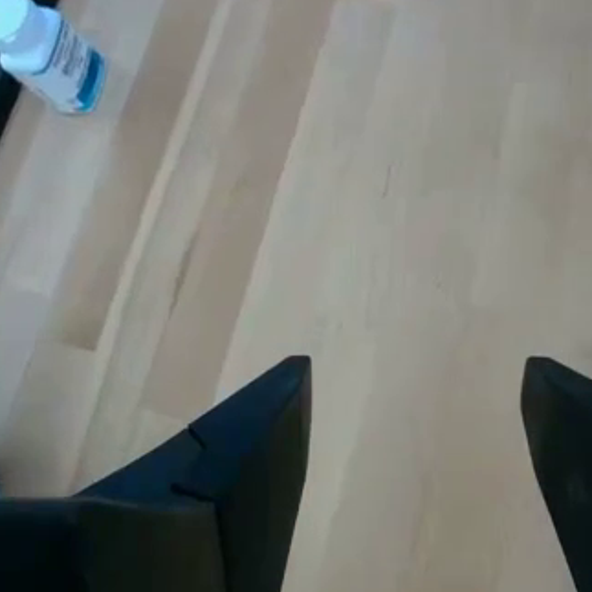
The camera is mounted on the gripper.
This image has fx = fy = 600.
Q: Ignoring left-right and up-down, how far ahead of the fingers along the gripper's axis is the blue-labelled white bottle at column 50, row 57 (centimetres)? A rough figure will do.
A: Around 34cm to go.
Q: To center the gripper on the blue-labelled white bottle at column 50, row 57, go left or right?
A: I'm going with left.
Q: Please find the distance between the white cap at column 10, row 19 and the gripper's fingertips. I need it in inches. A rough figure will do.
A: About 16in straight-line.
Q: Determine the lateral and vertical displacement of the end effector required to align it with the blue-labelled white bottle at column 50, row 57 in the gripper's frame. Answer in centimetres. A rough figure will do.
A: Move 23cm left and 7cm up.
